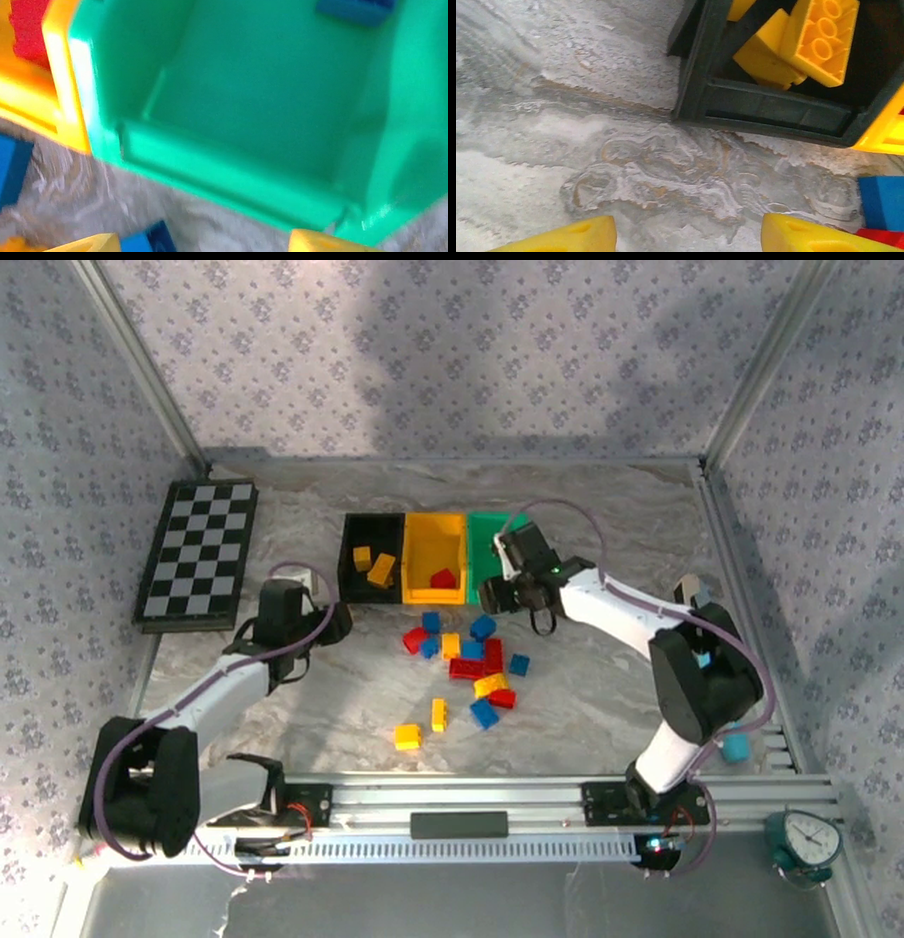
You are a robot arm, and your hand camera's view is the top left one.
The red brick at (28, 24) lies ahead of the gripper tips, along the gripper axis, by 8.8 cm.
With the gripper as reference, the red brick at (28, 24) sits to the left.
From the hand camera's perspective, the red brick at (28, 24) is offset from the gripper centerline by 5.3 cm up.
